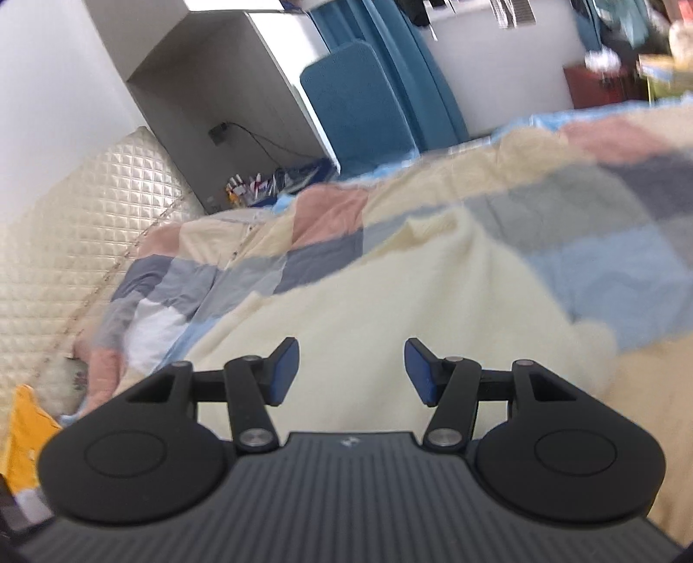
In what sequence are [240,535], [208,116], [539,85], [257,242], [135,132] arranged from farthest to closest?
[539,85] → [208,116] → [135,132] → [257,242] → [240,535]

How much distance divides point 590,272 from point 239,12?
1.469 meters

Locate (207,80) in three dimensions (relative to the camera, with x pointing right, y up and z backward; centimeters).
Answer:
(-68.0, 88.4, -120.4)

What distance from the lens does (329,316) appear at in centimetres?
33.8

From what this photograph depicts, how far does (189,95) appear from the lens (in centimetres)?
121.3

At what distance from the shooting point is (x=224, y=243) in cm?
76.7

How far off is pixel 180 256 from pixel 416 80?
166.0 centimetres

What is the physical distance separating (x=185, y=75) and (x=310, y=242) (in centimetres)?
126.4

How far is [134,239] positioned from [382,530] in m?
1.143

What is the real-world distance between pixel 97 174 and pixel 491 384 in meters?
1.217

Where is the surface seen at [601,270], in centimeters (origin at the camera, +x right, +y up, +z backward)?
(24.9, -0.1, -25.1)

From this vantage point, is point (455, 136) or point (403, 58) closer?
point (403, 58)

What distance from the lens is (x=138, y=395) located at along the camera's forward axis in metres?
0.067

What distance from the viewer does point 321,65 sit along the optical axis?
1.137 m

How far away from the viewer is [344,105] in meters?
1.221

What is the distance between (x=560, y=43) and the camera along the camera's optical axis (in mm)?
1322

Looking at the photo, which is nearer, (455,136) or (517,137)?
(517,137)

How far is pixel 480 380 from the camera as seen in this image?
0.086 m

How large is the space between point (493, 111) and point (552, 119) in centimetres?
149.2

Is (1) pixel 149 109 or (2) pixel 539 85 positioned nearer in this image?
(1) pixel 149 109

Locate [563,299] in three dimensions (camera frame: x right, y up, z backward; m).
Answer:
(0.201, -0.029, -0.259)

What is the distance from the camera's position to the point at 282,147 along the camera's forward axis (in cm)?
138.5

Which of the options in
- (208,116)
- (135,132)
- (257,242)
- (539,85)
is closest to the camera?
(257,242)
